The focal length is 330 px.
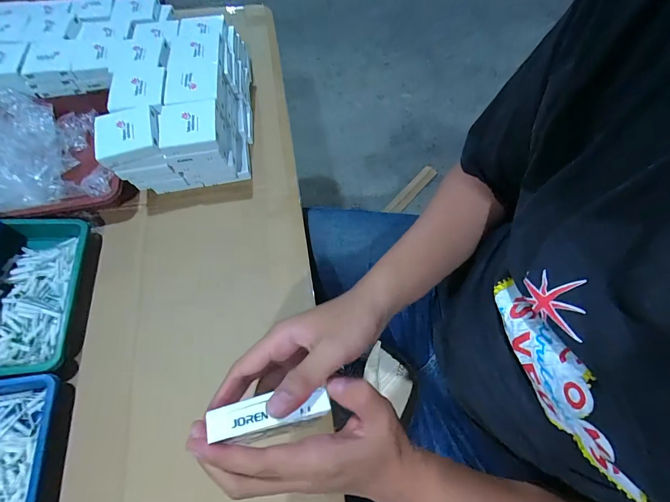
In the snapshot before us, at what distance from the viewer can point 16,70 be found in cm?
56.4

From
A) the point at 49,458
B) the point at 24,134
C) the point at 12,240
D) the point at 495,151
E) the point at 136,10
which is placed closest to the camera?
the point at 495,151

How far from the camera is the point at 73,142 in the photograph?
614mm

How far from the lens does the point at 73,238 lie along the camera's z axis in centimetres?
53.5

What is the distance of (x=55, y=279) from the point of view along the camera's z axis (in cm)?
50.0

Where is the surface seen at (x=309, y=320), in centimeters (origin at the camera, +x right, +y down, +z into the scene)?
(-2.2, 5.9, 28.2)

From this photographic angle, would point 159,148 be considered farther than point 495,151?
Yes

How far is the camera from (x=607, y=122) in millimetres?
217

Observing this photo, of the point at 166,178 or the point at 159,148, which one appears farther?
the point at 166,178

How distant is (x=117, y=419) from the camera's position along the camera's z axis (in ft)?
1.638

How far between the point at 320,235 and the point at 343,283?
9.1cm

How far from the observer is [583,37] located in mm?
217

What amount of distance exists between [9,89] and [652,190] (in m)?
0.880

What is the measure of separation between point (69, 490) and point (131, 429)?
0.090 m

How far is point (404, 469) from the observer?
0.861 feet

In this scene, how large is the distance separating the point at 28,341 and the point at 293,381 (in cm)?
46.1

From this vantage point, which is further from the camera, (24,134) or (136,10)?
(136,10)

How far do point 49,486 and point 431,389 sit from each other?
494 mm

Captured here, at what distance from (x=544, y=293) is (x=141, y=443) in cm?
56.9

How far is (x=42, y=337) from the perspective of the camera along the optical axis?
0.466 meters

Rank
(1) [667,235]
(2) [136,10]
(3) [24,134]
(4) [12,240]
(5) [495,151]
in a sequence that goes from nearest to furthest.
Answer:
1. (1) [667,235]
2. (5) [495,151]
3. (4) [12,240]
4. (3) [24,134]
5. (2) [136,10]

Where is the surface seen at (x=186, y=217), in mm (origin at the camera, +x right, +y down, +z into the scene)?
(-247, -56, 553)

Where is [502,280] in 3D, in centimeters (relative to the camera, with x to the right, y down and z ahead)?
(16.8, 3.0, 33.3)
